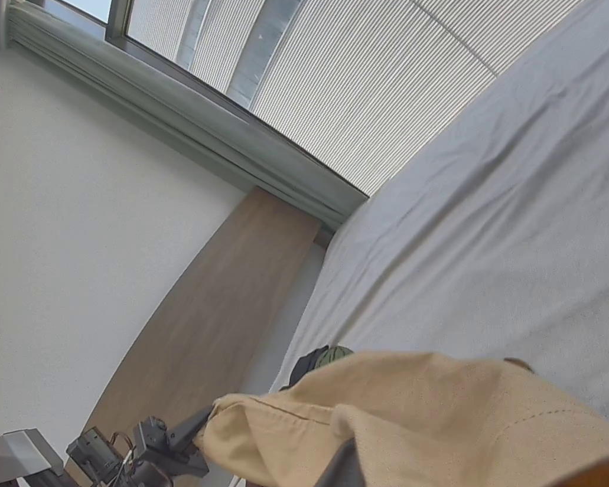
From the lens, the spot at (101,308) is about 1023 mm away.
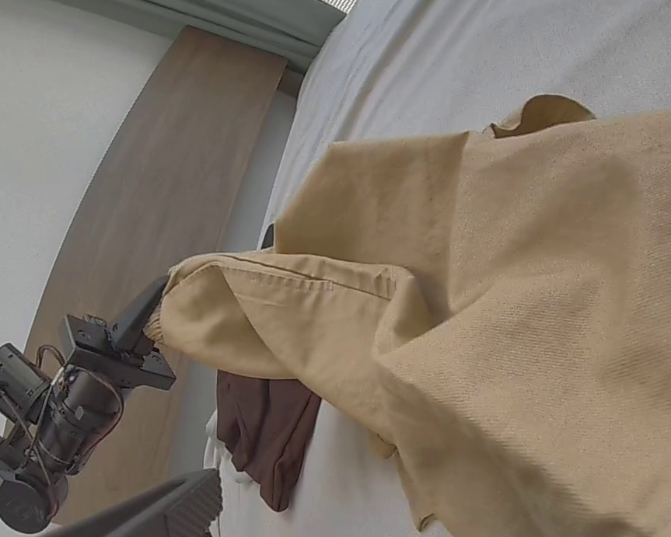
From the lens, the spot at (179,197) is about 1093 mm away.
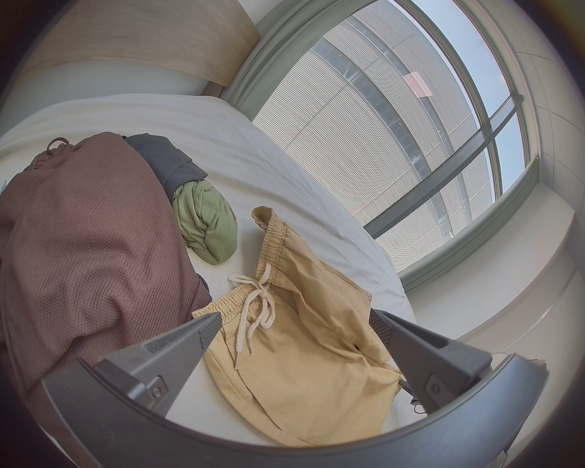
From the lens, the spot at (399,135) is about 940 mm away.
